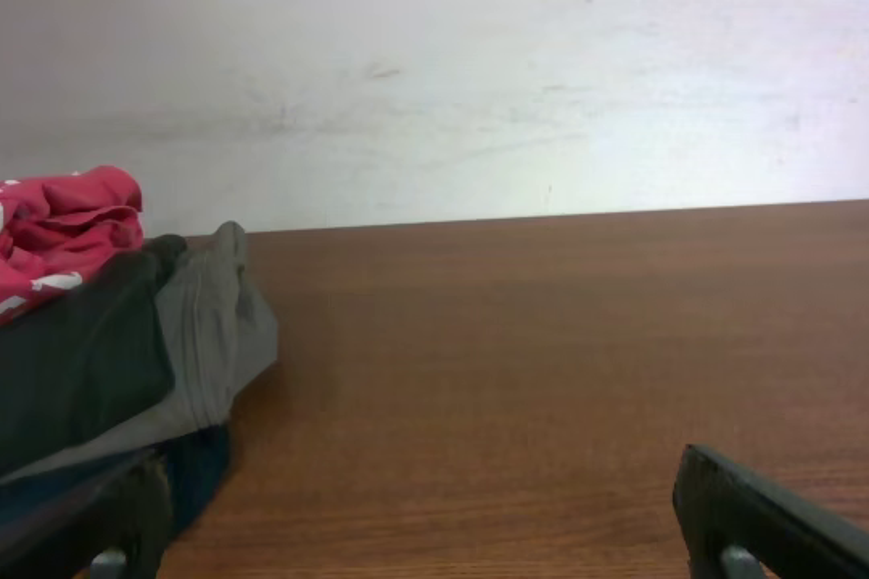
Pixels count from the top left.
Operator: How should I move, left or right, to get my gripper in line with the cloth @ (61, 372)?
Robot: Left
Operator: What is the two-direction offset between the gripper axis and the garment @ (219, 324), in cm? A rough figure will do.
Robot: Left 13 centimetres and down 9 centimetres
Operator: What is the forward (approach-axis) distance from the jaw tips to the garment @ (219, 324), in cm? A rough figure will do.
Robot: 21 centimetres
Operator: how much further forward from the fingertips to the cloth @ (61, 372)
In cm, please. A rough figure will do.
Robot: 13 centimetres
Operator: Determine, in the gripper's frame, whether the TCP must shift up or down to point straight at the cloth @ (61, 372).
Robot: Down
